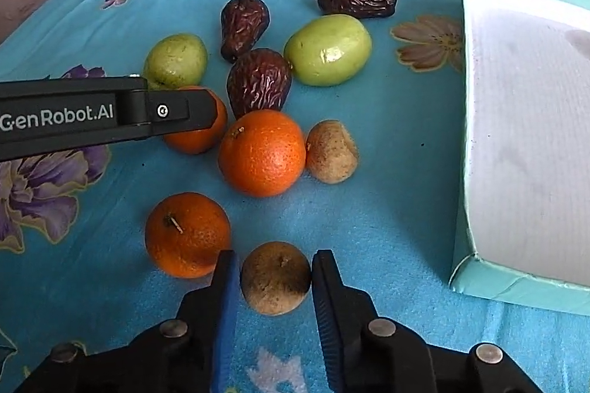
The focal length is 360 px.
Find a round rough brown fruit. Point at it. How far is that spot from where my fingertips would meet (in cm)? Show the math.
Where the fingertips would meet: pixel (274, 267), depth ~ 12.9 cm
Round rough brown fruit: pixel (274, 272), depth ~ 11.7 cm
Forward = object depth - fingertip depth = 11.7 - 12.9 = -1.2 cm
Right of the fingertips ~ 0.0 cm
Down from the fingertips ~ -0.2 cm
Distance = sqrt(forward**2 + right**2 + down**2) = sqrt((-1.2)**2 + 0.0**2 + (-0.2)**2) = 1.2 cm
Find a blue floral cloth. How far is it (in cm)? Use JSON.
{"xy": [408, 97], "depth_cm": 18.0}
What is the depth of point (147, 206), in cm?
16.8
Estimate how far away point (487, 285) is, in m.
0.10
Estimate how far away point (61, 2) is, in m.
0.41
